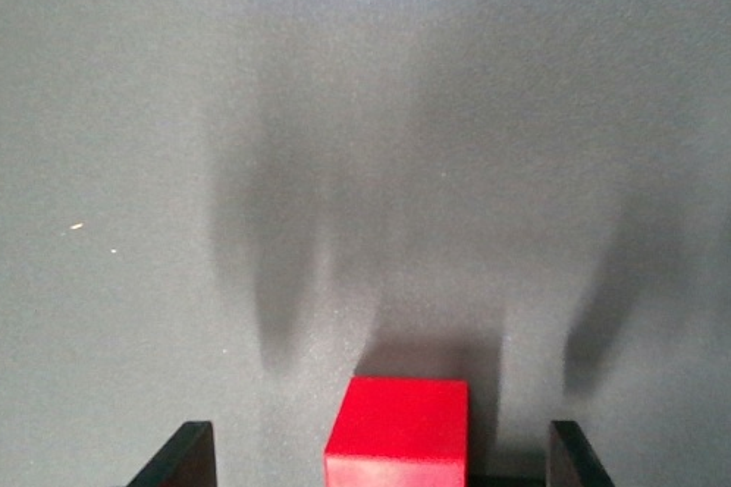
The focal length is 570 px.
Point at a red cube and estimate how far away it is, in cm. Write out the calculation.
Position in the image: (397, 473)
Endpoints: (324, 470), (466, 475)
Apparent span = √((466 − 324)² + (475 − 470)²) = 142 px
Actual span ≈ 3.3 cm
Distance = focal length × actual span ÷ apparent span = 570 × 3.3 ÷ 142 = 13.2 cm
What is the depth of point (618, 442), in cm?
16.1
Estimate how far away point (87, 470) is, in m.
0.18
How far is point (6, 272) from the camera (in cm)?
16.3
